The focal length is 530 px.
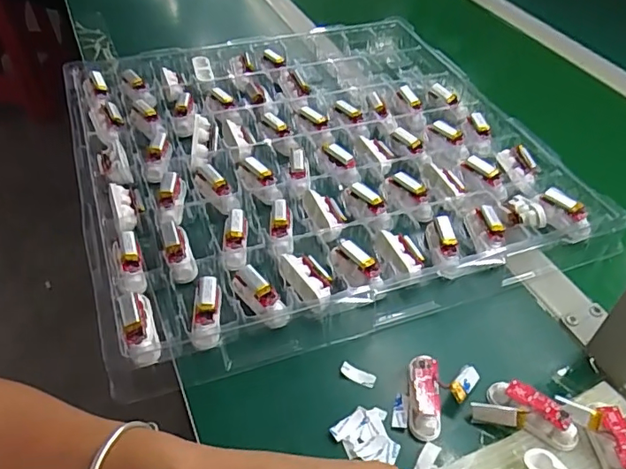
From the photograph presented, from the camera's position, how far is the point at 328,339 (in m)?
0.410

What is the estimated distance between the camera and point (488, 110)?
0.627 metres

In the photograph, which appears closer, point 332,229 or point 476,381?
point 476,381

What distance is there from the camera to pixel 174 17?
1.383 metres

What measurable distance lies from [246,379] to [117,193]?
0.754 ft

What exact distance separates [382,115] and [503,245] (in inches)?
8.66

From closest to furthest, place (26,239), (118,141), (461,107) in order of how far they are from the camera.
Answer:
1. (118,141)
2. (461,107)
3. (26,239)

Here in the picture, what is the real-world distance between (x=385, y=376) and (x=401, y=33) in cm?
54.7

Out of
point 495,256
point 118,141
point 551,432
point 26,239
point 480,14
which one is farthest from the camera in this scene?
point 26,239

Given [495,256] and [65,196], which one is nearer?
[495,256]

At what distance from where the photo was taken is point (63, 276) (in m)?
1.546

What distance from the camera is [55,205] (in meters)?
1.560

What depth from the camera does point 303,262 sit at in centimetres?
45.1

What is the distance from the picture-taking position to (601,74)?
772 mm

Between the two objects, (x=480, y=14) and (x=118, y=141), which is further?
(x=480, y=14)

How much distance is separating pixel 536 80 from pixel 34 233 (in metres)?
1.478

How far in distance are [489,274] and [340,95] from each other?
0.930ft

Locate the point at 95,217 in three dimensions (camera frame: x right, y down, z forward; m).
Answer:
(-0.190, -0.014, 0.462)

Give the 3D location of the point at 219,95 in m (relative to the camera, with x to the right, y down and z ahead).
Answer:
(-0.110, -0.163, 0.628)

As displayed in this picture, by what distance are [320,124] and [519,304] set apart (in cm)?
28.5

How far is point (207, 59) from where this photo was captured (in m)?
0.672

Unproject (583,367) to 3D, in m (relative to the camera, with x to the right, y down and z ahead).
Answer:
(0.211, 0.104, 0.409)

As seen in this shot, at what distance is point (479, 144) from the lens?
0.578 metres
